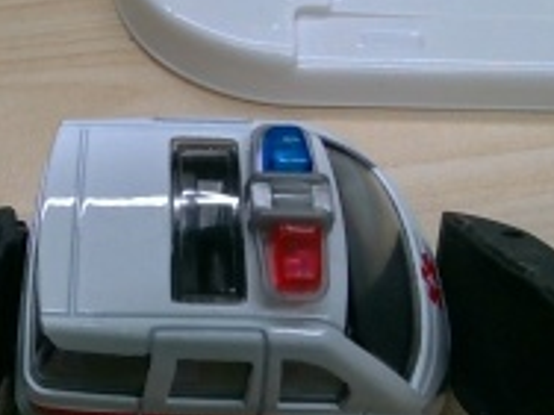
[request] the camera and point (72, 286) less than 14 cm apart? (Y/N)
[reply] Y
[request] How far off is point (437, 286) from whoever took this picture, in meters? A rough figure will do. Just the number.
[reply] 0.09
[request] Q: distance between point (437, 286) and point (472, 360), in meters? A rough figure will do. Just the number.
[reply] 0.01
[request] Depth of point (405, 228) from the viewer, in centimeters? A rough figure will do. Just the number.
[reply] 9
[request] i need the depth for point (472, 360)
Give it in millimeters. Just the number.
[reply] 87
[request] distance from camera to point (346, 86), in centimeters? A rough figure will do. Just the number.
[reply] 13
